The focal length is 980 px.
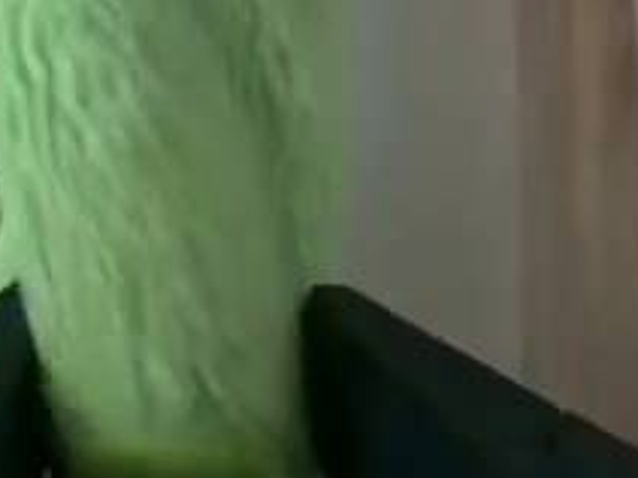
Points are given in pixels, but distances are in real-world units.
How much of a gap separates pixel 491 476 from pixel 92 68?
51 mm

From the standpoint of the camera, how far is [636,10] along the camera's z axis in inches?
5.48

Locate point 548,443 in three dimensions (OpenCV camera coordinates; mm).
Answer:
(16, 14, 76)

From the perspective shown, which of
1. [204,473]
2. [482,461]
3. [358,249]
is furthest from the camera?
[358,249]

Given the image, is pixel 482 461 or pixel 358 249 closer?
pixel 482 461

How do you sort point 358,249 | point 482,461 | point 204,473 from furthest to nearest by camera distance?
point 358,249 → point 204,473 → point 482,461

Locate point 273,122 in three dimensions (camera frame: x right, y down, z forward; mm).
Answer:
(-5, -12, 102)

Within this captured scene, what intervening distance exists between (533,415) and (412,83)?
0.198 feet

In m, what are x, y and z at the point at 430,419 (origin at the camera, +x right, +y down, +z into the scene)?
(0.008, 0.014, 0.080)

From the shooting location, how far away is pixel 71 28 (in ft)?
0.303

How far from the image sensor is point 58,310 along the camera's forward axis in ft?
0.299

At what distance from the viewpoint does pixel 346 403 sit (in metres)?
0.096

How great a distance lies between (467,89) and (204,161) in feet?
0.158

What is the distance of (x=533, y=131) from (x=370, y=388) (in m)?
0.055

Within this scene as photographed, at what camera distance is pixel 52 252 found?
0.091 metres

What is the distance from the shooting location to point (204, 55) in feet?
0.319

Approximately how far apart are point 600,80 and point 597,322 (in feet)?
0.103

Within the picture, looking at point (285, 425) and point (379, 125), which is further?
point (379, 125)

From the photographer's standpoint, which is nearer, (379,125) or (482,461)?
(482,461)

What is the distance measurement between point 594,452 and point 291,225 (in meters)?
0.039

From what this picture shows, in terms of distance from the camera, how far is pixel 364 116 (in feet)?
0.421

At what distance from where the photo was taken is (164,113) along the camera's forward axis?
0.094m

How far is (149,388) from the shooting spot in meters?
0.092
